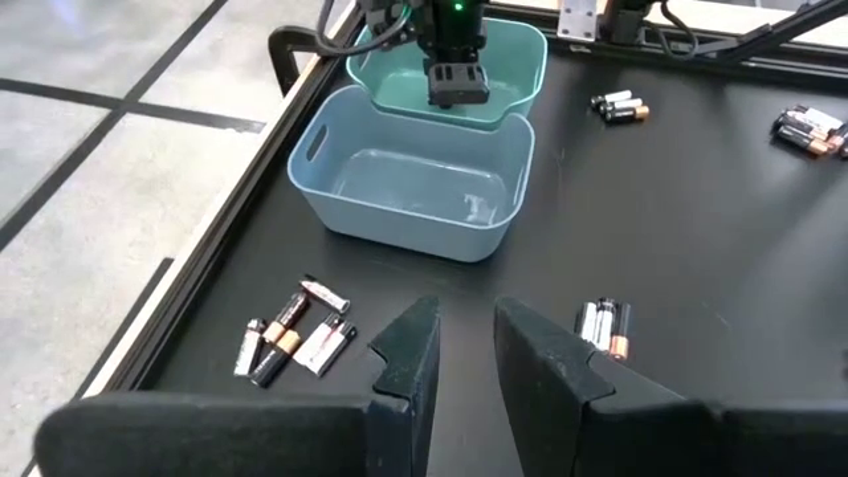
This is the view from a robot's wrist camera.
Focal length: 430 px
To line the gripper up with the dark cylindrical battery located at (x=272, y=365) in its own frame, it must move 15.6 centimetres down.
From the fingertips, the distance to the blue bin located at (x=411, y=183) comes to 36.4 centimetres.
From the viewpoint of this photo, the dark cylindrical battery located at (x=272, y=365) is 34.6 centimetres away.
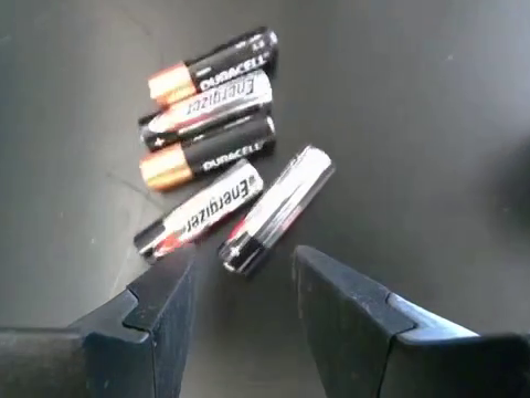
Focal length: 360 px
To line the gripper up with the black-and-copper Duracell battery located at (x=245, y=54) in its own frame, it must move 6.2 centimetres up.
From the fingertips, the distance to the Duracell AA located at (x=245, y=137) comes to 4.6 centimetres.
From the viewpoint of this photo, the black-and-copper Duracell battery located at (x=245, y=54) is 13.5 centimetres away.
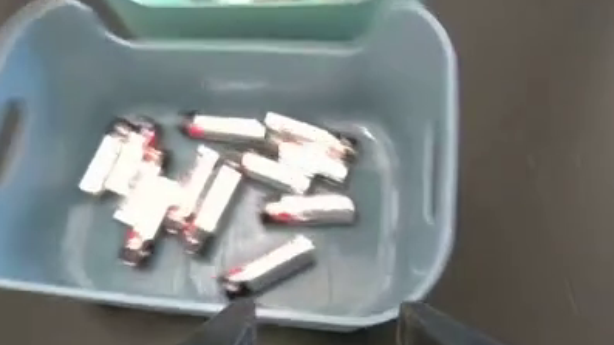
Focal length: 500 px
To line the gripper up with the silver battery located at (x=208, y=157) in its own frame, it must move 0.3 centimetres up.
From the fingertips, the distance to the silvery battery located at (x=245, y=280) comes to 15.8 centimetres.
From the viewpoint of this photo, the silver battery located at (x=208, y=157) is 28.5 centimetres away.
